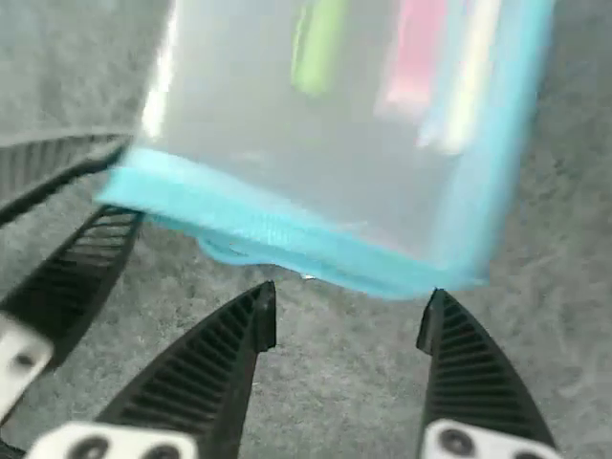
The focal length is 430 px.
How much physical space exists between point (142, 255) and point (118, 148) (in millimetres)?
95

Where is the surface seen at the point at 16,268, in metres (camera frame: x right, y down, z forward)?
(-0.162, 0.021, 0.234)

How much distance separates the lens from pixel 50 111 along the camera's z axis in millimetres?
211

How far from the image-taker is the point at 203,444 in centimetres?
7.6

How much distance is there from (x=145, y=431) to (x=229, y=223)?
0.091m

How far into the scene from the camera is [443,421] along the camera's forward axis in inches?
3.26

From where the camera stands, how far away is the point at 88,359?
0.250 meters

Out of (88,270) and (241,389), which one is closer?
(241,389)

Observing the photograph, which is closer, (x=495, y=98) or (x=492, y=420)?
(x=492, y=420)

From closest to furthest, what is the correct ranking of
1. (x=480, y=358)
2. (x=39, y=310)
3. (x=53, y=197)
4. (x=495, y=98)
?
(x=480, y=358)
(x=39, y=310)
(x=495, y=98)
(x=53, y=197)

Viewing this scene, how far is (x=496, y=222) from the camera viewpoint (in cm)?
23.6

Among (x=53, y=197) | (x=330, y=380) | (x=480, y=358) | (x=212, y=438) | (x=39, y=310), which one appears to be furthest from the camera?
(x=330, y=380)

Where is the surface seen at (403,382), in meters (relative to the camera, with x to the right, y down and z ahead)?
(0.053, 0.093, 0.262)

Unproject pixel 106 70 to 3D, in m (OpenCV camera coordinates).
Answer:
(-0.100, -0.076, 0.207)

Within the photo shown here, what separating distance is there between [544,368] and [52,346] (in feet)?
0.850

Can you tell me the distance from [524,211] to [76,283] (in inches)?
8.44

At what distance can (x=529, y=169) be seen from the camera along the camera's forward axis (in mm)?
228

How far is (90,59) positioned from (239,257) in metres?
0.120

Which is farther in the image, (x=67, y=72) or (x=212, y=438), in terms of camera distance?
(x=67, y=72)

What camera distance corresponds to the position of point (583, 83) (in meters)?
0.216

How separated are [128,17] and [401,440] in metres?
0.279

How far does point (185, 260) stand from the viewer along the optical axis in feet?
0.772

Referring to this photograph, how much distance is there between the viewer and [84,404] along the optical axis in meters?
0.258
